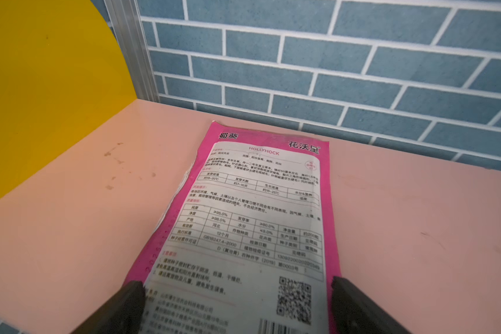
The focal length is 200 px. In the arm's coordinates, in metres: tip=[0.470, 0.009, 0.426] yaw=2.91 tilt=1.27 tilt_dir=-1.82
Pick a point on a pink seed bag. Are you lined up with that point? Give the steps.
Pink seed bag: pixel (254, 214)
Going straight down, the gripper lands at: (236, 286)
Gap right in the picture ≈ 0.013 m
Gap up in the picture ≈ 0.042 m
Picture right, in the arm's axes = (cos(yaw), sin(yaw)) = (cos(2.91), sin(2.91)) = (-0.973, 0.230)
Picture up, in the arm's axes = (-sin(yaw), cos(yaw)) = (-0.230, -0.973)
Move = gap right * picture right + gap up * picture up = 0.013 * (-0.973, 0.230) + 0.042 * (-0.230, -0.973) = (-0.022, -0.038) m
Target = tip + move = (0.470, 0.009) + (-0.022, -0.038) = (0.448, -0.029) m
Length of the move = sqrt((-0.022)^2 + (-0.038)^2) = 0.044 m
Lined up (within 0.02 m)? 0.044 >= 0.02, so no
